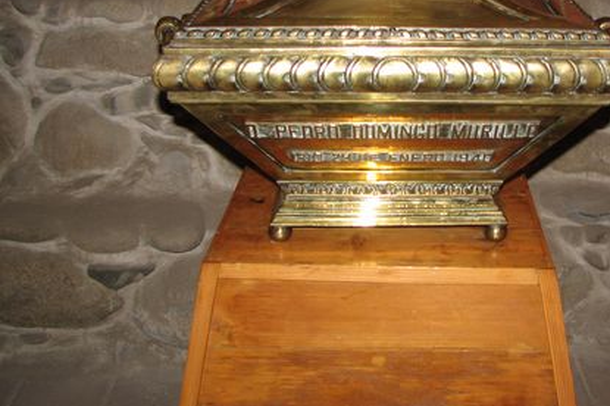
1. Please report the distance between the lens and the rounded stone located at column 99, row 50. I need it in centimeters.
161.7
2. what is distance of the decorative border strip located at column 391, row 74 to the camera
I need it in centimeters.
105.1
3. Please give distance of the decorative border strip located at column 391, row 74 from the rounded stone located at column 99, row 50. I need it in centimeters.
79.7
4. which is deeper the brass funeral urn located at column 387, row 71 or the spot at column 596, row 333
spot at column 596, row 333
